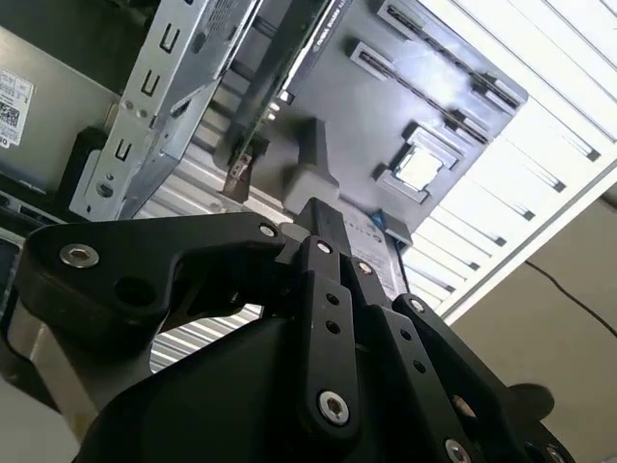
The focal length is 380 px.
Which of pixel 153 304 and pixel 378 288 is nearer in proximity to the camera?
pixel 153 304

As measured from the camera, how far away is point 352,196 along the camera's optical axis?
1.250 feet

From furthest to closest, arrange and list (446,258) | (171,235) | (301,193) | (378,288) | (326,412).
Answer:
(446,258) → (301,193) → (378,288) → (171,235) → (326,412)

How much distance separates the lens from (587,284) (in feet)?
4.46

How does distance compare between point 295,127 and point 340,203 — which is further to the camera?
point 340,203

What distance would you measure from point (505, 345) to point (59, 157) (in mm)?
1824

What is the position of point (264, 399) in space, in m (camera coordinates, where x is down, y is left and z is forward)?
(0.029, 0.008, 0.066)

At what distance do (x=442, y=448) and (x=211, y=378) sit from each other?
40 mm

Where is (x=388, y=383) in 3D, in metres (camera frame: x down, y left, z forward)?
(0.032, -0.017, 0.080)

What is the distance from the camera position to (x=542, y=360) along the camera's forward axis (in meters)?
1.69

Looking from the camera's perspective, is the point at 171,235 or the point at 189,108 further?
the point at 189,108

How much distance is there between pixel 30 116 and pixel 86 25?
7.7 centimetres

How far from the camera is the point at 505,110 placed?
12.44 inches

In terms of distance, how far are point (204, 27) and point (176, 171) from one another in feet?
0.73

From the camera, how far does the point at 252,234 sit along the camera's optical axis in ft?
0.36

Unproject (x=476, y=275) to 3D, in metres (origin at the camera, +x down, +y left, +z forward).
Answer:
(0.052, -0.197, 0.442)

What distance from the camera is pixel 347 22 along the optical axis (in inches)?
11.83

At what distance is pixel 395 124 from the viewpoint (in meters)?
0.34

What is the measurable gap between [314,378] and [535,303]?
1.73 m

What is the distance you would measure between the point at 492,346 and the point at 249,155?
167.5 centimetres

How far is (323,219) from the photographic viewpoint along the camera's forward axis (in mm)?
146

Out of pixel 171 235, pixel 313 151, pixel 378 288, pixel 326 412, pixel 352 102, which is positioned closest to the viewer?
pixel 326 412

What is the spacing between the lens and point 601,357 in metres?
1.67
